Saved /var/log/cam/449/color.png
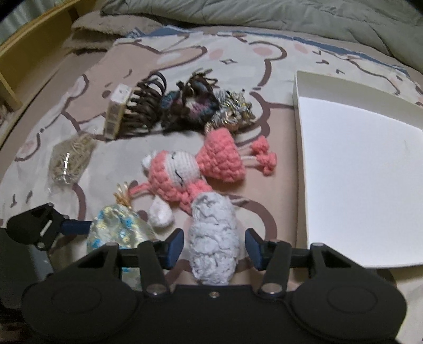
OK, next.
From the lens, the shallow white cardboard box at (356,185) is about 7.8 in away.
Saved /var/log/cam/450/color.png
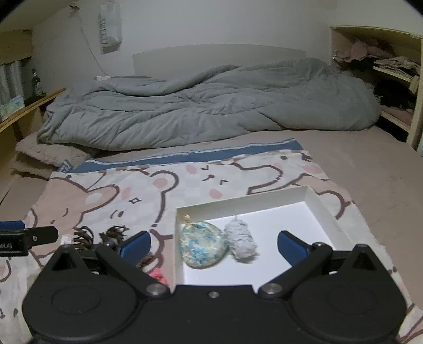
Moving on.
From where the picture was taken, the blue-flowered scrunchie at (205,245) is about 14.0 in away.
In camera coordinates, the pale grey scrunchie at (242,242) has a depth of 13.4 in.
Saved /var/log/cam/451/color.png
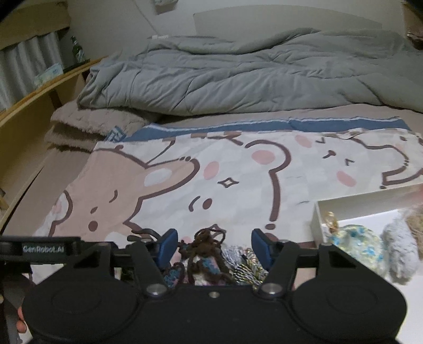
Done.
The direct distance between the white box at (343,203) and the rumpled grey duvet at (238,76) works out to 20.9 in.
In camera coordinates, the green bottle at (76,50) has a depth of 31.5 in.
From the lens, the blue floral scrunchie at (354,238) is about 7.4 in away.
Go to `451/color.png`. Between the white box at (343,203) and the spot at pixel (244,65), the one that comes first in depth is the white box at (343,203).
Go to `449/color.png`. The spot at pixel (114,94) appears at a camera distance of 9.3 in.
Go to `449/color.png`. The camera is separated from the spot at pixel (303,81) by 10.1 in.
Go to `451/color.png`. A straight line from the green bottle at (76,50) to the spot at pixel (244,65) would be 43.4 in long.
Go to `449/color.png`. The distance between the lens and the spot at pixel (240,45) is 15.1 in.
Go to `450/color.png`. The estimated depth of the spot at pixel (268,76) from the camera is 37.5 in.
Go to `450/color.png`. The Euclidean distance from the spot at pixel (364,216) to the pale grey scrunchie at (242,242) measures 14.1 in.
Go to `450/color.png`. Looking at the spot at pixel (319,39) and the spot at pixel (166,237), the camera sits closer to the spot at pixel (166,237).
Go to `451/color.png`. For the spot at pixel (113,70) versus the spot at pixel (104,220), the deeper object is the spot at pixel (113,70).
